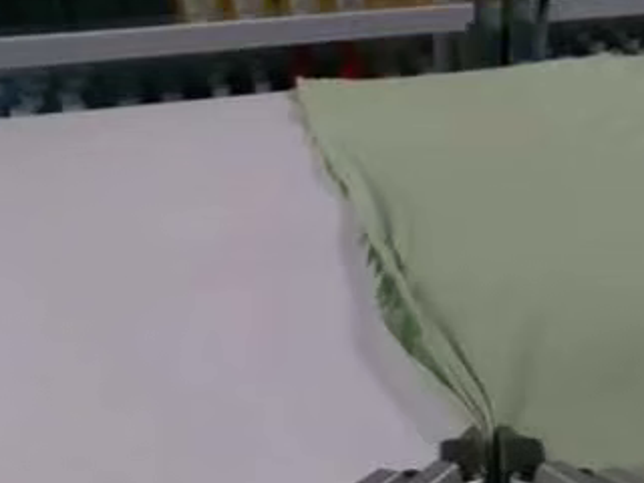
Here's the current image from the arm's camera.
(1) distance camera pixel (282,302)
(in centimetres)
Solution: 30.9 centimetres
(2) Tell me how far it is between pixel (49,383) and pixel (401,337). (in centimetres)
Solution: 14.0 centimetres
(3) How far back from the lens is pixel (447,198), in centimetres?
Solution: 36.6 centimetres
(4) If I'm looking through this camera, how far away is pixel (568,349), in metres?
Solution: 0.253 metres
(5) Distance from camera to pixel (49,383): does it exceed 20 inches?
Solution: No
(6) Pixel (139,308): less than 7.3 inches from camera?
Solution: No
